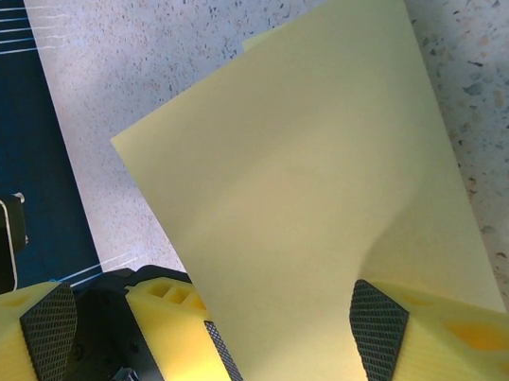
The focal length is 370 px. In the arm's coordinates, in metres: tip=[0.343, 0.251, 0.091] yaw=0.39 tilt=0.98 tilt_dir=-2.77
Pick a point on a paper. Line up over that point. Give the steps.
Paper: pixel (297, 175)
Going straight down, the gripper lands at: (257, 277)
Gap right in the picture ≈ 0.000 m
Gap up in the picture ≈ 0.028 m
Picture right, in the arm's axes = (cos(yaw), sin(yaw)) = (cos(0.39), sin(0.39)) = (0.925, 0.380)
Picture up, in the arm's axes = (-sin(yaw), cos(yaw)) = (-0.380, 0.925)
Move = gap right · picture right + gap up · picture up = 0.000 · (0.925, 0.380) + 0.028 · (-0.380, 0.925) = (-0.011, 0.026) m
Target = tip + move = (0.343, 0.251) + (-0.011, 0.026) = (0.332, 0.277) m
Distance to move = √((-0.011)² + 0.026²) = 0.028 m
Lined up to begin with (within 0.02 m)? 0.028 ≥ 0.02, so no
